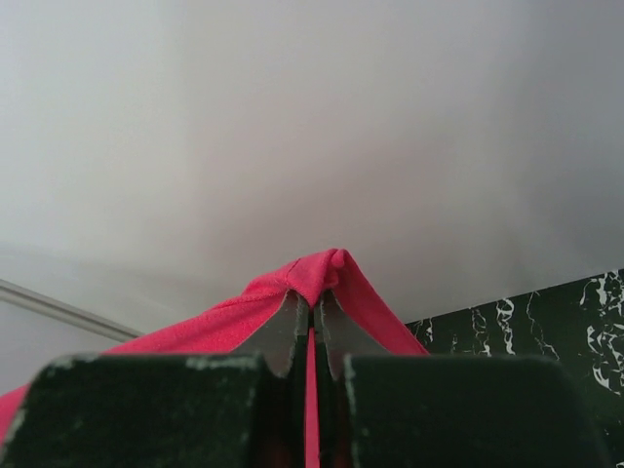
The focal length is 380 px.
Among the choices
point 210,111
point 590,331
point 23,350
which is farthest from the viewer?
point 23,350

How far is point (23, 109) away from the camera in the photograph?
1.299 ft

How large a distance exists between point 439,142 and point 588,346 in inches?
13.89

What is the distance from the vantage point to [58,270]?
68.8 centimetres

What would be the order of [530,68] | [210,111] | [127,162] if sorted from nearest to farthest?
[530,68]
[210,111]
[127,162]

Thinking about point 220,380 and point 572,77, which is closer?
point 220,380

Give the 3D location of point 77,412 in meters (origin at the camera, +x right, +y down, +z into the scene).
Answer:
(-0.020, 0.014, 0.031)

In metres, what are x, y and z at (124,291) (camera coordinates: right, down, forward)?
(-0.367, 0.101, 0.727)

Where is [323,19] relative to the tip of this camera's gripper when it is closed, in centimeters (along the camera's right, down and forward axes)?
(0.7, -18.8, 14.2)

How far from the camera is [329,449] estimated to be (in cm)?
6.4

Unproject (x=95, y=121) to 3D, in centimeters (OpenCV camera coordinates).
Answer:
(-23.3, -12.3, 39.9)

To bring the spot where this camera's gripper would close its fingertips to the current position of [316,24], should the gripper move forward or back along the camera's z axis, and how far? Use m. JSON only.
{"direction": "forward", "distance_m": 0.146}

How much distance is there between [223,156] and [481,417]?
1.372 feet

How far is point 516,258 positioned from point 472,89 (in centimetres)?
28.5

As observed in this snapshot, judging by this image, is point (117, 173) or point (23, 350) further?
point (23, 350)

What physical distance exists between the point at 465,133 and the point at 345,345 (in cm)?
33.1

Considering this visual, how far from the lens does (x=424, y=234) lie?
19.33 inches

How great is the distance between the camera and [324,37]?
0.992 ft

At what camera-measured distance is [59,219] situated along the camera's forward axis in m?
0.554

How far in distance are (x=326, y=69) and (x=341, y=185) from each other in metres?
0.141

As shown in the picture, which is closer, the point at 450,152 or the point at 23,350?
the point at 450,152

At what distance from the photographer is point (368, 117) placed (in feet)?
1.170

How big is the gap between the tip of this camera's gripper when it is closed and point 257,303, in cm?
2.5

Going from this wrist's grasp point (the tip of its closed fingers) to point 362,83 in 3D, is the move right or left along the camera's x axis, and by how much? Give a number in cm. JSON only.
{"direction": "right", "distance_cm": 4.2}

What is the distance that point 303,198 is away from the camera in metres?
0.459

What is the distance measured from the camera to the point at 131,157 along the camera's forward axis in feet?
1.429

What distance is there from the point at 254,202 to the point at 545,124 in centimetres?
31.8
